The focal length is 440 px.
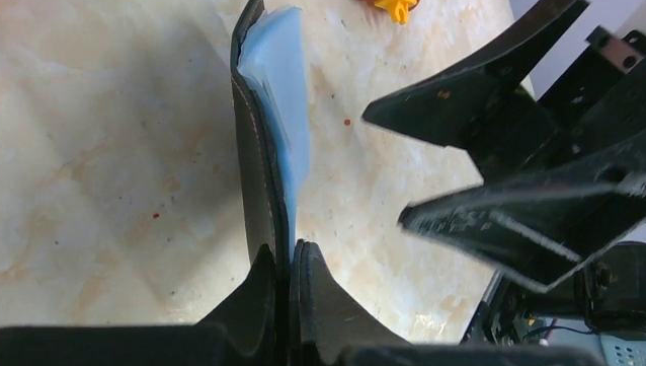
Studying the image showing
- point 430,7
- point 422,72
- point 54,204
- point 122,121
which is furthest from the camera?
point 430,7

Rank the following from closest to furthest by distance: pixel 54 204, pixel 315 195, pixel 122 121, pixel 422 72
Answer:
1. pixel 54 204
2. pixel 122 121
3. pixel 315 195
4. pixel 422 72

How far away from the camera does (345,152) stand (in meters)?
0.316

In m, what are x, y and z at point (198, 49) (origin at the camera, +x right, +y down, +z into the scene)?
(-0.067, -0.071, 0.232)

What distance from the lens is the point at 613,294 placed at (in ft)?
1.378

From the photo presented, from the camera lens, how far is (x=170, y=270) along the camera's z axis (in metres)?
0.207

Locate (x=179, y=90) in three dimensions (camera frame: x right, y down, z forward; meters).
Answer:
(-0.074, -0.047, 0.221)

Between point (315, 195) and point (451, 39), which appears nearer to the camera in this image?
point (315, 195)

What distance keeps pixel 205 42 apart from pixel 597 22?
23.53 inches

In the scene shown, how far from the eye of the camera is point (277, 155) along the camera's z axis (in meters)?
0.124

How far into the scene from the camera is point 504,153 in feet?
0.834

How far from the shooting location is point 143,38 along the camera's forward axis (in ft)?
0.683

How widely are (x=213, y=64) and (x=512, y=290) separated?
410mm

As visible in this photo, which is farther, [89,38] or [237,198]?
[237,198]

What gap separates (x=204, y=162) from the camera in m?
0.227

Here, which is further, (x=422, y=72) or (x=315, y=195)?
(x=422, y=72)

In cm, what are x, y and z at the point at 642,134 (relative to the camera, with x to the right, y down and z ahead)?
(12.2, -1.8, 17.5)

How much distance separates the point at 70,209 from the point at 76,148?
0.026 metres

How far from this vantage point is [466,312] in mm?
430

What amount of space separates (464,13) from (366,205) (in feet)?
0.945

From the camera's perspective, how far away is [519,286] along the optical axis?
1.618 ft

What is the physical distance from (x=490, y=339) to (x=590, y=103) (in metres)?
0.300

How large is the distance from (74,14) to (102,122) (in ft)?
0.156
